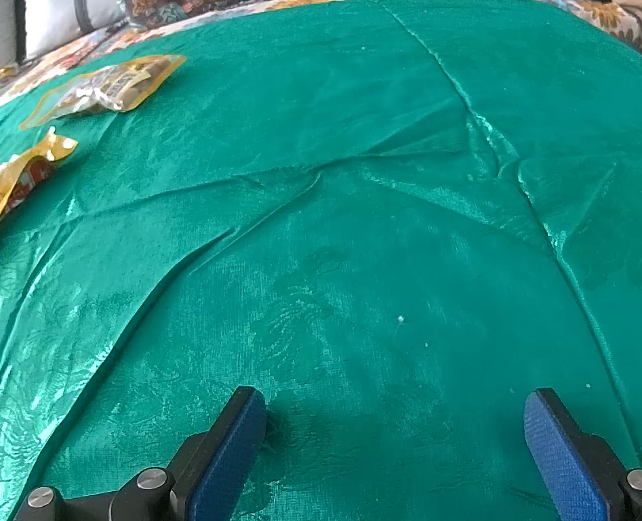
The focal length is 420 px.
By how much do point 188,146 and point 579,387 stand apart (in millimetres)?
239

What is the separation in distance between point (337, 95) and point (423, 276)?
0.159 metres

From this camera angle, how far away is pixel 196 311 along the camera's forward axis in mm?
157

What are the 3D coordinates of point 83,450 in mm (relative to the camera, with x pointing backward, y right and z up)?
(-123, -90, -66)

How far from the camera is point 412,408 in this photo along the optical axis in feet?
0.392

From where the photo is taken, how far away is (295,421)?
0.122m

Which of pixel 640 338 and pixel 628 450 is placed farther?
pixel 640 338

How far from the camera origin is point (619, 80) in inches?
10.18

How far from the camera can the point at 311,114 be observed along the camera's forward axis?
24.5 centimetres

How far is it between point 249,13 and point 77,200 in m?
0.700

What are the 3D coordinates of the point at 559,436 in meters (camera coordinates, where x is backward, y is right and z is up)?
(-0.080, 0.055, -0.041)

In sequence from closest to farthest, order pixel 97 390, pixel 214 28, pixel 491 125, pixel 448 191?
1. pixel 97 390
2. pixel 448 191
3. pixel 491 125
4. pixel 214 28

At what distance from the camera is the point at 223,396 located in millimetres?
131

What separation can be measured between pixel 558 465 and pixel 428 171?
0.147m

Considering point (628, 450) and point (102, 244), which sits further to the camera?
point (102, 244)

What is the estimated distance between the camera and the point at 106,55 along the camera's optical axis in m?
0.462

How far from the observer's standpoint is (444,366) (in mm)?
127

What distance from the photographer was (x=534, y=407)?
0.098 metres

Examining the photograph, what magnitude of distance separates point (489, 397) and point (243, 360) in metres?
0.082

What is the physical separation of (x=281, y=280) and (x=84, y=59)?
0.955 meters

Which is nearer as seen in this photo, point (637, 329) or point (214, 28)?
point (637, 329)

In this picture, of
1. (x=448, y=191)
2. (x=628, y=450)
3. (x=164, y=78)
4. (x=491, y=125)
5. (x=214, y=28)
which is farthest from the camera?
(x=214, y=28)

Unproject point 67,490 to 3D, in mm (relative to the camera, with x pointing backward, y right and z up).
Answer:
(-113, -95, -78)
